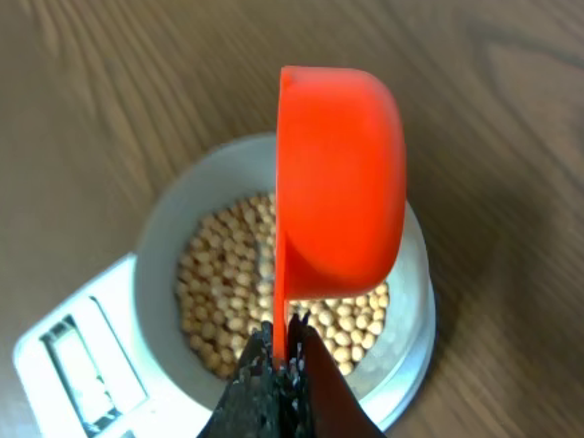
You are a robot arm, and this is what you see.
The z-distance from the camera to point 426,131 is 0.279 m.
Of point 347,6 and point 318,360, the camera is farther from point 347,6.
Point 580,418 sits 0.219 m from the camera.
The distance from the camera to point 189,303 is 0.201 m.
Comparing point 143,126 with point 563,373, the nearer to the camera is point 563,373.
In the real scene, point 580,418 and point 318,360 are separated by 0.206 m, point to point.
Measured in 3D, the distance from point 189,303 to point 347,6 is 0.247 m.
